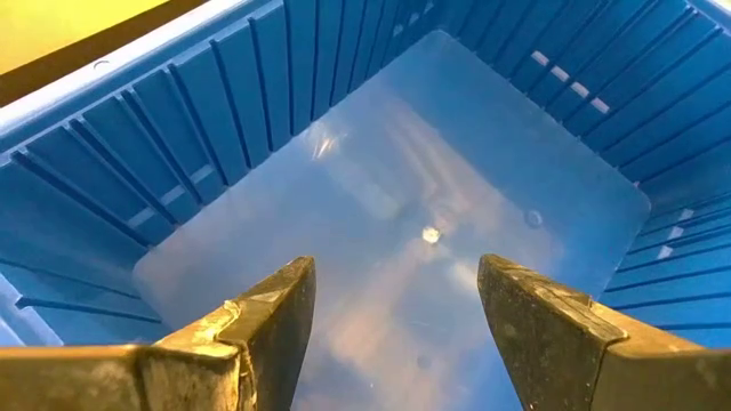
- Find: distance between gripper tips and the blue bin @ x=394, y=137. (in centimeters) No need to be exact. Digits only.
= 29
